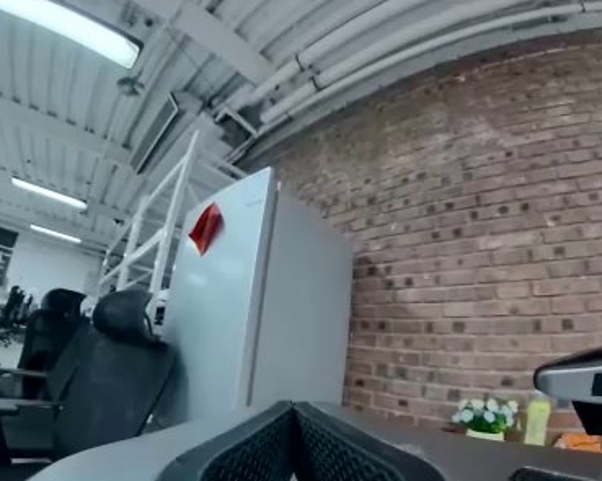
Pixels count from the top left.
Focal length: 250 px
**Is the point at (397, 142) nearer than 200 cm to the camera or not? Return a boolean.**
true

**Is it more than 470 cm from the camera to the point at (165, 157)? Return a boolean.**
false

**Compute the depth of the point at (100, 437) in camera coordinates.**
43.6 cm

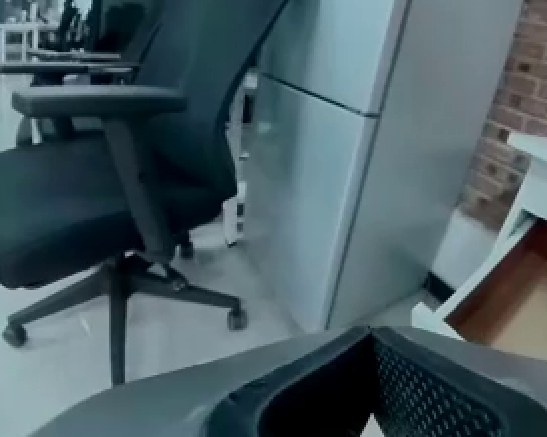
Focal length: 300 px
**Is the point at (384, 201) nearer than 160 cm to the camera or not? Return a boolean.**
true

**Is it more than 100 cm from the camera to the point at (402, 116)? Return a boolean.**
false

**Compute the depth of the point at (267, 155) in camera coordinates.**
88.0 cm

